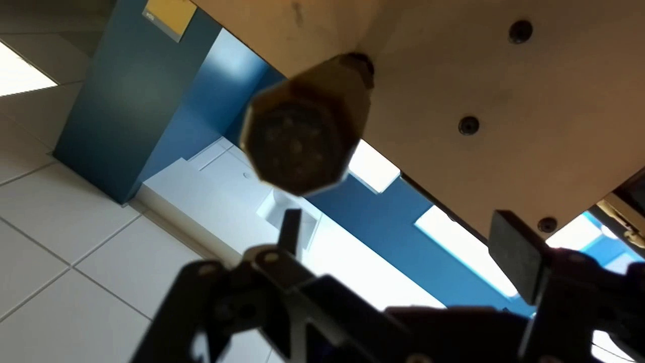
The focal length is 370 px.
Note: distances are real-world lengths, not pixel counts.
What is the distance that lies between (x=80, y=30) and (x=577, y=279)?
4667 mm

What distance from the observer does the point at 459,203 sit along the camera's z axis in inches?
11.44

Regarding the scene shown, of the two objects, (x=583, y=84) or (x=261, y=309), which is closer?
(x=261, y=309)

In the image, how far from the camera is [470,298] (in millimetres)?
4286

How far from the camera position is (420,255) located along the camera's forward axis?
13.804 feet

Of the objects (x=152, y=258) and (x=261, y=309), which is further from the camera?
(x=152, y=258)

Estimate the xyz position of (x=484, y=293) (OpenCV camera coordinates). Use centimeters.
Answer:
(181.9, 127.1, 423.7)

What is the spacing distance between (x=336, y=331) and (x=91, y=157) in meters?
2.824

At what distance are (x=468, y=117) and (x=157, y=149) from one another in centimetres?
247.3

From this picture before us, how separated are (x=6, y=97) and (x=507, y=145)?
3.343 meters

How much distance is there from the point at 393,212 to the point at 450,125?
152.81 inches

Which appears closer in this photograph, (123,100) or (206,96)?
(123,100)

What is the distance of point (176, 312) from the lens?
0.299 ft

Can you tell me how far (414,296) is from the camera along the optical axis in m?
4.311

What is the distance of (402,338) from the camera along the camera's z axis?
0.245 ft

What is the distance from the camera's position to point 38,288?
1.910m

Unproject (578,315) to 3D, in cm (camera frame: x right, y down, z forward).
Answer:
(5.8, 3.0, 8.4)

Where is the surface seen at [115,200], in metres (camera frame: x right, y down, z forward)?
(-1.464, 0.124, 2.584)

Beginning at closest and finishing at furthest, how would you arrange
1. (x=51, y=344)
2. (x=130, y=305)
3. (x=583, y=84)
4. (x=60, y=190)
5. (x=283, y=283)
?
(x=283, y=283)
(x=583, y=84)
(x=51, y=344)
(x=130, y=305)
(x=60, y=190)

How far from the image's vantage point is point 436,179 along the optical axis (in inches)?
11.29

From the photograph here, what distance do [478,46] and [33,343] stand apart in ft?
7.461

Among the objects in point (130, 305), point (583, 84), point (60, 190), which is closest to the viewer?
point (583, 84)

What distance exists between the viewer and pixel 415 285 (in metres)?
4.441
